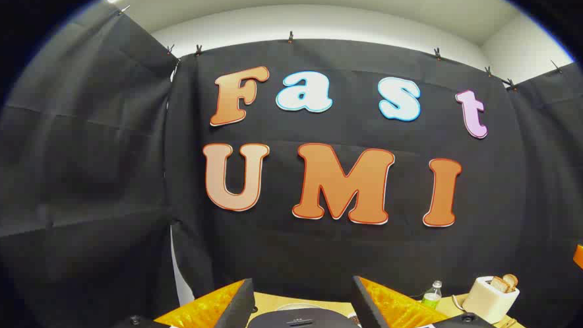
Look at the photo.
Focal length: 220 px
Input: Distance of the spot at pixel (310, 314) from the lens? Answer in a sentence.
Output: Along the camera's viewing axis, the spot at pixel (310, 314) is 331 millimetres out.
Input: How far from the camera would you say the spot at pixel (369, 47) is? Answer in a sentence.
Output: The spot at pixel (369, 47) sits 828 millimetres from the camera.
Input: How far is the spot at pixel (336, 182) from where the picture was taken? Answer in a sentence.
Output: The distance between the lens and the spot at pixel (336, 182) is 752 millimetres.
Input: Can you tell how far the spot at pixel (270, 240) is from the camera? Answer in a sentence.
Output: The spot at pixel (270, 240) has a depth from the camera of 786 millimetres.
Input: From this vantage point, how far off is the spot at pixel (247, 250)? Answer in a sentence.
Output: The spot at pixel (247, 250) has a depth from the camera of 818 millimetres.
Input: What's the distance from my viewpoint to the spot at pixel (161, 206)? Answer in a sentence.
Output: The camera is separated from the spot at pixel (161, 206) by 858 millimetres.
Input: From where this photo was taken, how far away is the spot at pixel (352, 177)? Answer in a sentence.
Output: The z-distance from the camera to the spot at pixel (352, 177) is 743 millimetres.
